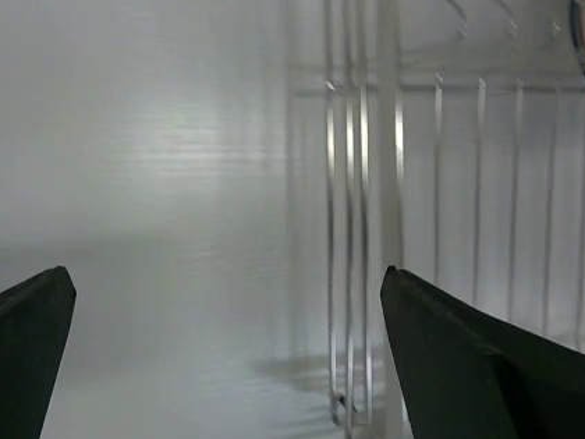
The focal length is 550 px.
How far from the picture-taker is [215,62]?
294mm

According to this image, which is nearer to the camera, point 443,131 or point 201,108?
point 201,108

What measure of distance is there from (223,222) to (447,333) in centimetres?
21.3

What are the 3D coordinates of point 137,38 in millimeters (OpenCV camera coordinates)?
(-81, -94, 276)

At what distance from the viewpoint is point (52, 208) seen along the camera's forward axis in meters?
0.27

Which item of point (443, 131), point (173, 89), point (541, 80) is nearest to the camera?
point (173, 89)

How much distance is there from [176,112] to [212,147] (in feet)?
0.09

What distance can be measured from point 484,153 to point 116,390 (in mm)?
273

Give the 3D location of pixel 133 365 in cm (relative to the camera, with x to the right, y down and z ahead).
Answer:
(-8.7, 7.9, 29.1)

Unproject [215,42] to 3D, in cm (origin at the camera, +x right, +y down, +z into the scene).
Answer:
(-4.2, -9.6, 29.3)

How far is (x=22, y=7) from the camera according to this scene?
0.25m

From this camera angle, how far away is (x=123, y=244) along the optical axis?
11.09 inches

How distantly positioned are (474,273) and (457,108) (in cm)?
11.1

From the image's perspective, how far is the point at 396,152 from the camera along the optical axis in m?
0.34

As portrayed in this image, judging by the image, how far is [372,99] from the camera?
0.34 m

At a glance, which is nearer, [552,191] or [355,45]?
[355,45]

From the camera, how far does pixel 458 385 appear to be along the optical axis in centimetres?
9.9

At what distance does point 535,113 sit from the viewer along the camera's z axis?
38.6cm

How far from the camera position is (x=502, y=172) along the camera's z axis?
379 mm

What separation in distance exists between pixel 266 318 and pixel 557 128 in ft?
0.81

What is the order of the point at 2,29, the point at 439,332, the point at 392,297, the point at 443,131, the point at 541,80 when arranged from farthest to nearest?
the point at 541,80 > the point at 443,131 > the point at 2,29 > the point at 392,297 > the point at 439,332

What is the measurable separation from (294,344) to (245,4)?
198 mm

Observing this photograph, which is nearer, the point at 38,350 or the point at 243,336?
the point at 38,350
